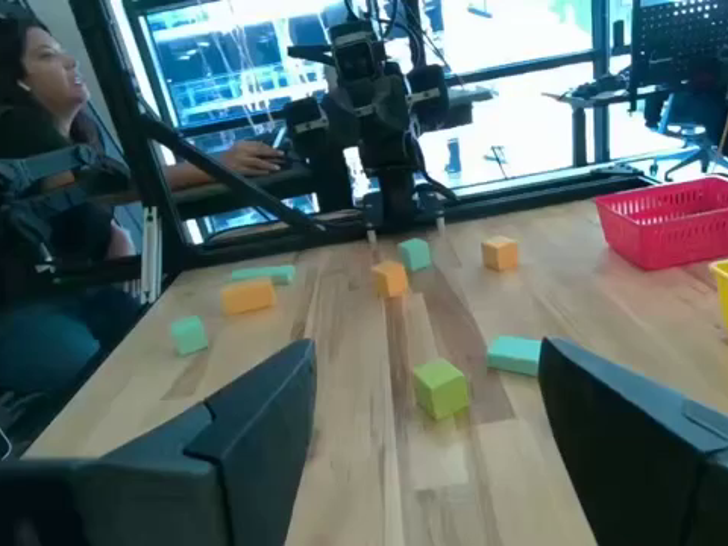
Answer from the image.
1. Would nudging the green cube near column 440, row 379 leftward in the camera's view give it more room from the orange block near column 247, row 296?
No.
2. After rotating the image 360 degrees, does the orange block near column 247, row 296 appear to the left of the green cube near column 440, row 379?
Yes.
3. Counting pixel rows from the top of the image, which of the orange block near column 247, row 296 or the green cube near column 440, row 379 has the higher row index?
The green cube.
4. Turn the image a quarter turn anticlockwise: which of the green cube near column 440, row 379 or the orange block near column 247, row 296 is then nearer the right-hand edge?
The green cube.
5. Stretching a string straight from the camera to each, which of the green block near column 514, row 351 or the orange block near column 247, row 296 needs less string?
The green block.
